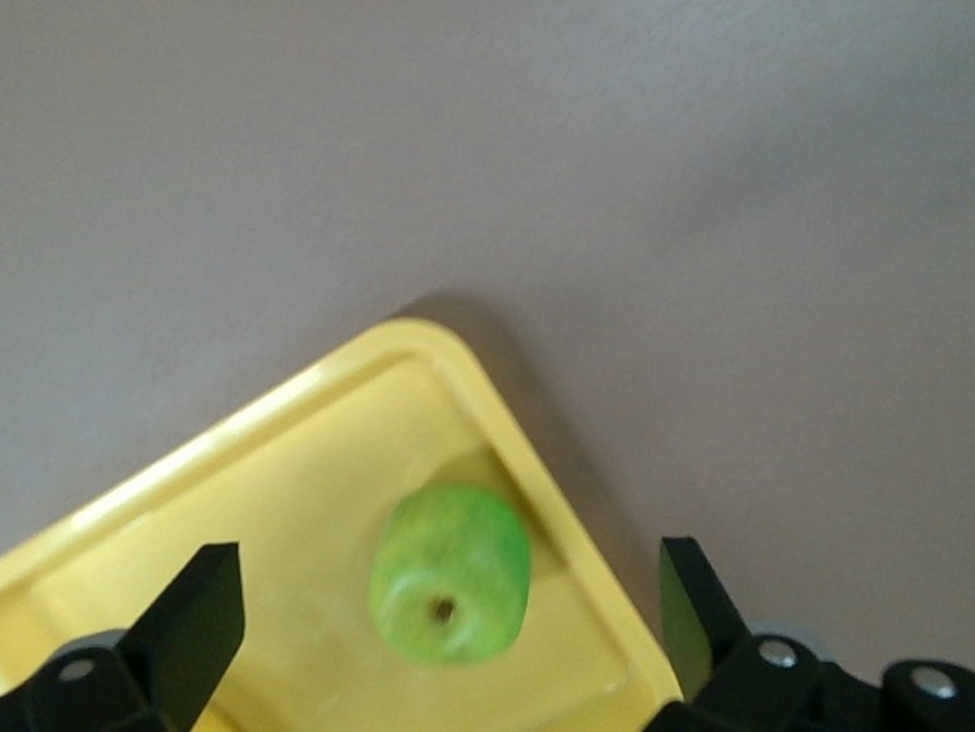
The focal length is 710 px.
Point to the tray.
(x=257, y=532)
Exceeds 10 centimetres in width: the apple at (x=448, y=575)? Write 1 for yes and 0 for no.
0
